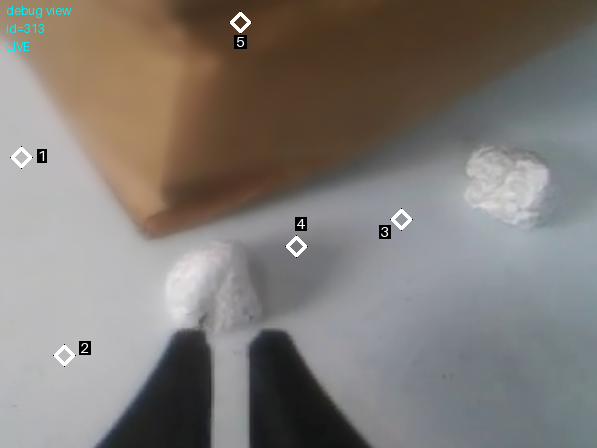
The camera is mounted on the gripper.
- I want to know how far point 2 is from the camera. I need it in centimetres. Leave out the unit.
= 14.6
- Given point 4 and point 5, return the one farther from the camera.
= point 4
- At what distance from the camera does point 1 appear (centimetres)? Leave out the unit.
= 16.5
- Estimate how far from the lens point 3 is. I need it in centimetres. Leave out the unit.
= 17.9
